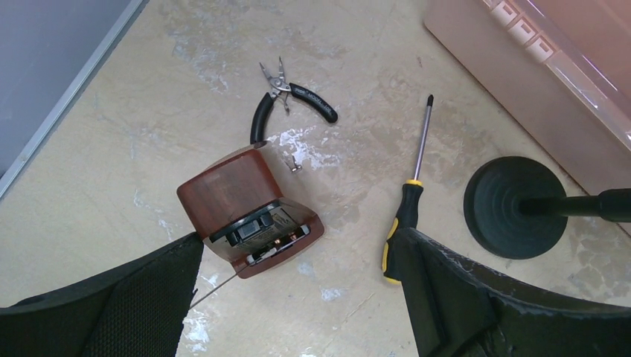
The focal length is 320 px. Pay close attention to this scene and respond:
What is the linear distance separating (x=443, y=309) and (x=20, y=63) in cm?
40.0

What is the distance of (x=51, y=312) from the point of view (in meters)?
0.064

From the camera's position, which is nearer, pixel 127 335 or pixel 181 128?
pixel 127 335

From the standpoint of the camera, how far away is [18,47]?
28.6 centimetres

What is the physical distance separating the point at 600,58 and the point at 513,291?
0.243 metres

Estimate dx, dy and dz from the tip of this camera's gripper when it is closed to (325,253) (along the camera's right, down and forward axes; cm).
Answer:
(1.3, 4.9, 17.7)

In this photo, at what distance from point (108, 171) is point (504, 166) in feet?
1.323

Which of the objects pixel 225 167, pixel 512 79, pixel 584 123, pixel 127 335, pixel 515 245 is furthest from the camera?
pixel 515 245

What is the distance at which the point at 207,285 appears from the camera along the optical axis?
31.5 centimetres

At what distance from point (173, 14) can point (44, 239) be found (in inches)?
10.29

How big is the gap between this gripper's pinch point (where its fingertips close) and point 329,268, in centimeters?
18.8

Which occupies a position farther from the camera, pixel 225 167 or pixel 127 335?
pixel 225 167

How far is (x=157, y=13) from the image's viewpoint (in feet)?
1.102

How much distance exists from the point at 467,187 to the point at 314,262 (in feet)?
0.592

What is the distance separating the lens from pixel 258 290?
31.8 centimetres

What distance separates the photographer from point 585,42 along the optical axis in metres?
0.225

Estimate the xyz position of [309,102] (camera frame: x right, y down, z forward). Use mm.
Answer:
(-11, -82, 330)

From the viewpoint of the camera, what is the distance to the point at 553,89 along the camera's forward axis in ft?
0.875

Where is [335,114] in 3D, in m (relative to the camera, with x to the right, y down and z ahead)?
(0.016, -0.069, 0.329)

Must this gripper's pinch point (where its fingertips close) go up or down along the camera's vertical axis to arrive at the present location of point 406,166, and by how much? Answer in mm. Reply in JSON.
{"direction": "up", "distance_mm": 40}

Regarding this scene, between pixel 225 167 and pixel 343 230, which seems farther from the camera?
pixel 343 230

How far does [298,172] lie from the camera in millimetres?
330

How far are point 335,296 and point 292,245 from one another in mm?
97

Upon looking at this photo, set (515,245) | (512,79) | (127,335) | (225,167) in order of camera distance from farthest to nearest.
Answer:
(515,245), (512,79), (225,167), (127,335)

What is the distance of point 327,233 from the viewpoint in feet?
1.073

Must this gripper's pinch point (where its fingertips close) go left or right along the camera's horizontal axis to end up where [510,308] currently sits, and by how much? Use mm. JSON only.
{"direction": "right", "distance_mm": 47}

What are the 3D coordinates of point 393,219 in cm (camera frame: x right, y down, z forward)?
(7.6, 4.0, 33.3)
